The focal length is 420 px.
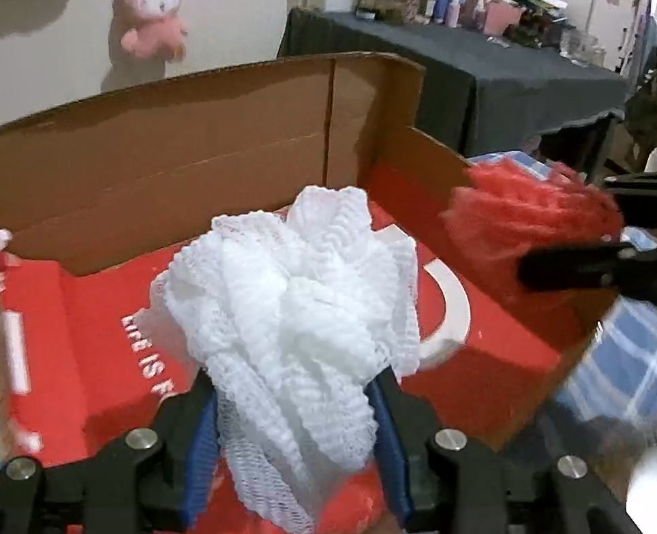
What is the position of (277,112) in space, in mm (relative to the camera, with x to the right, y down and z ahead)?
(-38, -120, 308)

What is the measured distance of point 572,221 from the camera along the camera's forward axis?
15.3cm

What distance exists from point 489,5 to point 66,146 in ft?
4.676

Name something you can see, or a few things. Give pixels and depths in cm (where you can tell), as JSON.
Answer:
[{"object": "open red box", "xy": [103, 320], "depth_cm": 26.2}, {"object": "white mesh puff", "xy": [294, 300]}]

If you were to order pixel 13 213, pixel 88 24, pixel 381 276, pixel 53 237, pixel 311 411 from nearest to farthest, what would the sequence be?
pixel 311 411 < pixel 381 276 < pixel 13 213 < pixel 53 237 < pixel 88 24

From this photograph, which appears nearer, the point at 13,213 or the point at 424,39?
the point at 13,213

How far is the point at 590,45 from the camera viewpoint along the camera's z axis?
1.135 m

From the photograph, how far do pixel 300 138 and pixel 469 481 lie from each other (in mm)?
311

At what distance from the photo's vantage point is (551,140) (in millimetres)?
1569

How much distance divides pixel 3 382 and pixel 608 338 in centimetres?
43.2

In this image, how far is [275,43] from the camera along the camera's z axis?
113.2 cm

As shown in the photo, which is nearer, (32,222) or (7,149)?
(7,149)

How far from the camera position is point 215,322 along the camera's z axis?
9.8cm

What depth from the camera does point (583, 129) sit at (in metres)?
1.463

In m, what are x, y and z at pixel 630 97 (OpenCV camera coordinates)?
(1.578, -0.843, 1.604)

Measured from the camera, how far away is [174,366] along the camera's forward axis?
246 mm

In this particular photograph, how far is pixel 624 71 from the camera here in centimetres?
157.0

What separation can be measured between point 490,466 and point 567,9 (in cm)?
203.0
